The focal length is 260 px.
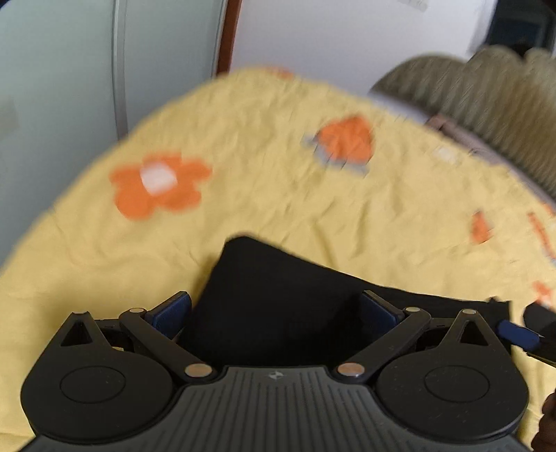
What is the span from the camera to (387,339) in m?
0.07

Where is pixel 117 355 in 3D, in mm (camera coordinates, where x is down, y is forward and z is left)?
(35, 61, 46)

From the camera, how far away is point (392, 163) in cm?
35.8

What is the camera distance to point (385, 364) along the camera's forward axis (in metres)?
0.06

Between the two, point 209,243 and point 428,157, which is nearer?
point 209,243

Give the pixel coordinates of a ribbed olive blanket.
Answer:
[487,90]

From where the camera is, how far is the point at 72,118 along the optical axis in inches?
15.61

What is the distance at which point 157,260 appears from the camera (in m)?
0.17

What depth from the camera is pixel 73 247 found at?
6.17 inches

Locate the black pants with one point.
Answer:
(270, 271)

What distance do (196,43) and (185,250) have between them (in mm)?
1044

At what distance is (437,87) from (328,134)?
3.403ft

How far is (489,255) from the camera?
27.6 cm

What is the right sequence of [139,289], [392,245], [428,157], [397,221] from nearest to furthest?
[139,289] → [392,245] → [397,221] → [428,157]

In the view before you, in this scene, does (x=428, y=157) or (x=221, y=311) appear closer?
(x=221, y=311)

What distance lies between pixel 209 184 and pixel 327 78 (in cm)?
114.6

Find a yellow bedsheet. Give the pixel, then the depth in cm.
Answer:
(264, 166), 27.3 cm

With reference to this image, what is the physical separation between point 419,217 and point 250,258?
233 mm

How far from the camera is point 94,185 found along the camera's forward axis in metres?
0.20

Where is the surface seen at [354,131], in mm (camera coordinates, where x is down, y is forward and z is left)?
(-170, 396, -133)
